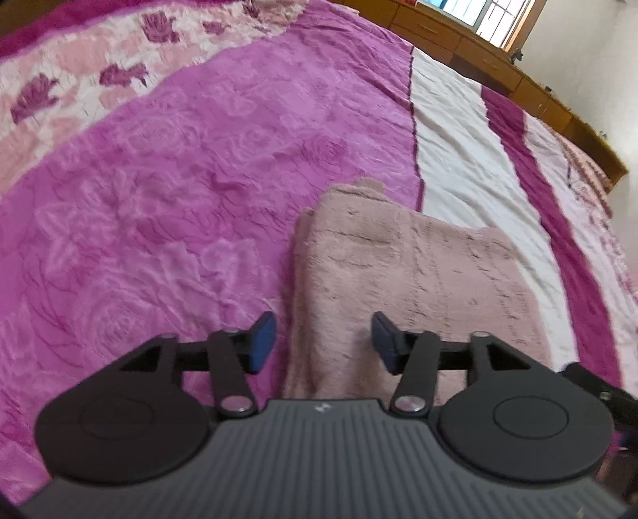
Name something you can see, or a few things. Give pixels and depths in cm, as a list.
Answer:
- folded pink sweater [411, 280]: 19.1 cm
- bed [180, 180]: 24.7 cm

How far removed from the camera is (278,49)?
590 millimetres

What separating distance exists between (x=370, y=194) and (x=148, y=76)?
1.317ft

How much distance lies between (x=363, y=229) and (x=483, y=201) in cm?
30.3

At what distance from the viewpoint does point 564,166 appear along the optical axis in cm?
77.6

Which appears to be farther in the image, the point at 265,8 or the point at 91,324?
the point at 265,8

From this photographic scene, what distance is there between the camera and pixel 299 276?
0.20 metres

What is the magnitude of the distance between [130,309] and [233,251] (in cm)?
9.0

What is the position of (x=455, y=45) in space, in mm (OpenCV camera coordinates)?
(1014, -1535, 1727)

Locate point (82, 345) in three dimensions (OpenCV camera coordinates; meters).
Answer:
(-0.154, 0.064, 0.134)

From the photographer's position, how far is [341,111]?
0.45 meters

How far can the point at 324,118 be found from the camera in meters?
0.41

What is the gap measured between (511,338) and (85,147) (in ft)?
1.40

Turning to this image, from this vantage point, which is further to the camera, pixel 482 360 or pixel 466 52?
pixel 466 52

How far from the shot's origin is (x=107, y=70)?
0.32m

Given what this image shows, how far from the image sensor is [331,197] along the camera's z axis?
230mm

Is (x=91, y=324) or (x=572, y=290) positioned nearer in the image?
(x=91, y=324)

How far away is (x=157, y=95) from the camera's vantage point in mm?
329
